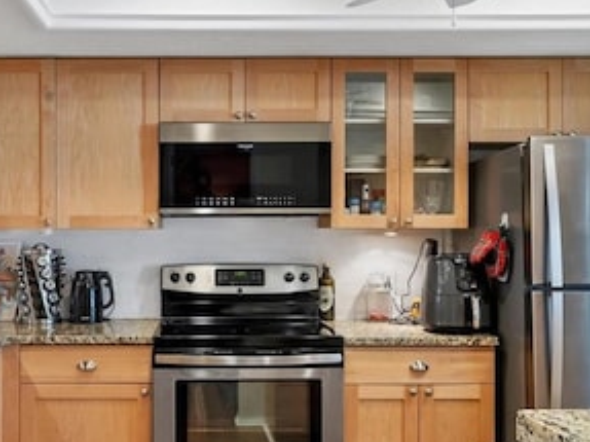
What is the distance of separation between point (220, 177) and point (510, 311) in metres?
1.33

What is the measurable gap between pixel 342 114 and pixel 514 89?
79cm

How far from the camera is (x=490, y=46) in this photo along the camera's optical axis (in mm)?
3134

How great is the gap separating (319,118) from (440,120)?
1.87 ft

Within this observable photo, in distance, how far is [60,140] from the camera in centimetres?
310

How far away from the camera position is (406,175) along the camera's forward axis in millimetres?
3280

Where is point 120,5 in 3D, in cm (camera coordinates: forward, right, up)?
(266, -69, 85)

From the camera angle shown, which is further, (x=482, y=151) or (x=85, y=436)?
(x=482, y=151)

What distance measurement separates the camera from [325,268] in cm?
350

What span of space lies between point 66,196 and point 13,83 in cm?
58

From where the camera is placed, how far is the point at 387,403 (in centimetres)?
296

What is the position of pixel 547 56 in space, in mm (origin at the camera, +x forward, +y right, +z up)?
(3339, 1125, 743)

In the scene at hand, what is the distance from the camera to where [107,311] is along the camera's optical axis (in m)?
3.34

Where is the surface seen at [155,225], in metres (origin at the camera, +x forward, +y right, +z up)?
(3.15, -0.65, -0.02)

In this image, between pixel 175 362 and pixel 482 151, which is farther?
pixel 482 151

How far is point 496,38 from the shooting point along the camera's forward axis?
300 cm

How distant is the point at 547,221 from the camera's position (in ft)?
9.06

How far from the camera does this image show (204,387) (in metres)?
2.81

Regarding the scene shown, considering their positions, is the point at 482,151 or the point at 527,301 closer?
the point at 527,301

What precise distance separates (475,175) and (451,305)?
0.61 meters

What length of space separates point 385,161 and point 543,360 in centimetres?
110
